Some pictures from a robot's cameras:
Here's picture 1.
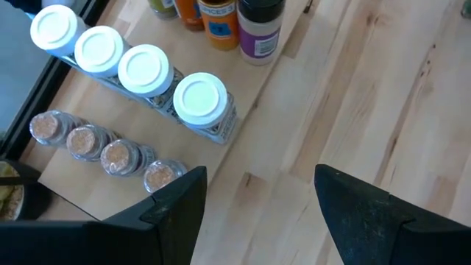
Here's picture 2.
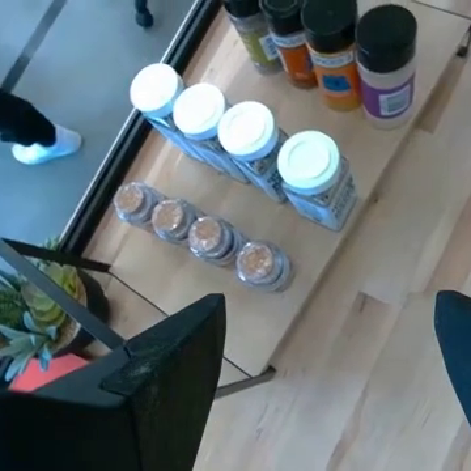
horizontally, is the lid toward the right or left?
right
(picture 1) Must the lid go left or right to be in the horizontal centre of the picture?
right
